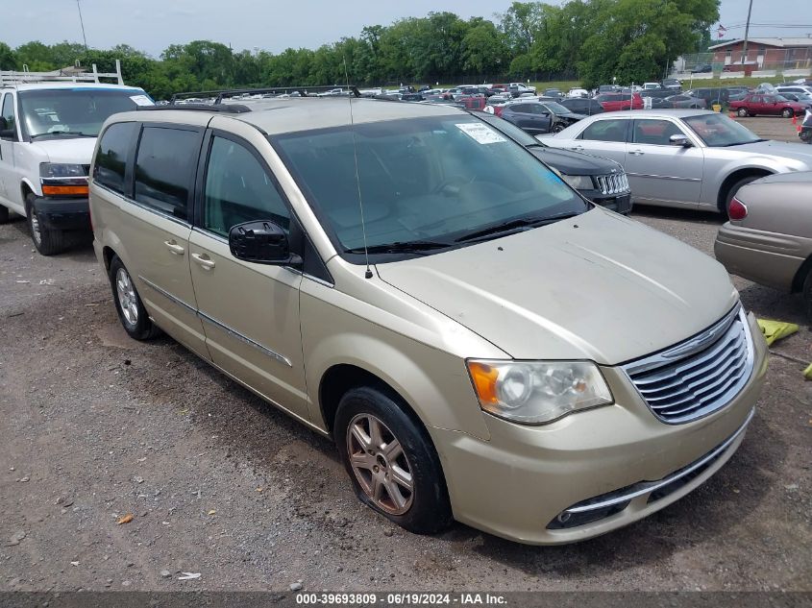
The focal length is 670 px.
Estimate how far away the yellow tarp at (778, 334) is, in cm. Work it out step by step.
Opposite edges: (759, 327), (799, 327)
True span ≈ 28.5 cm
Span in pixels = 799 − 759 = 40 px
Distance from the camera = focal length × true span / span in pixels = 670 × 28.5 / 40 = 477.4 cm
